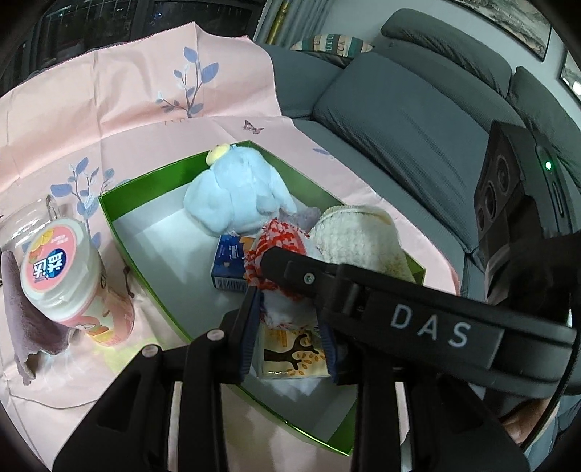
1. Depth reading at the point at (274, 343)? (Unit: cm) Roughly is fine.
16
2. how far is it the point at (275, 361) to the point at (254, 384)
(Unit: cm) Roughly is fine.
3
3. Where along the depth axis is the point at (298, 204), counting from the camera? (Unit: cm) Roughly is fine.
24
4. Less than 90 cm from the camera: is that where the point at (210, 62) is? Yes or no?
yes
